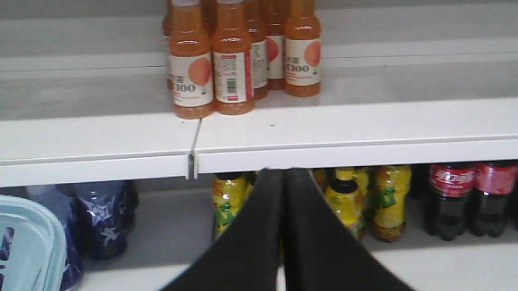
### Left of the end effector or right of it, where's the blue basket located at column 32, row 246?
left

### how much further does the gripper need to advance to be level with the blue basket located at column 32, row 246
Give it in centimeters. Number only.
18.0

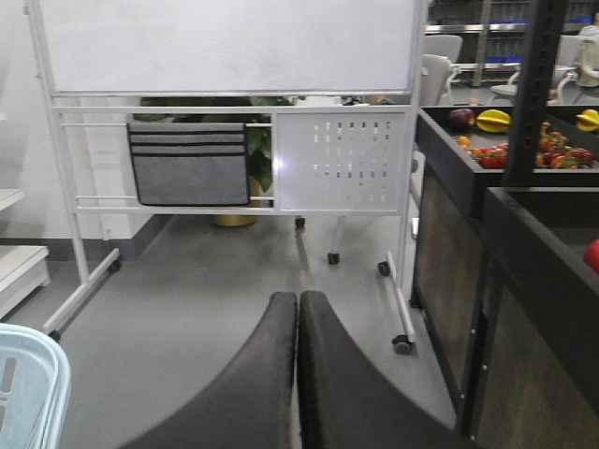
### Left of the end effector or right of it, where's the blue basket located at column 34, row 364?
left

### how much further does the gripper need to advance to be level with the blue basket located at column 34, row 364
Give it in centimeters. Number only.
20.9

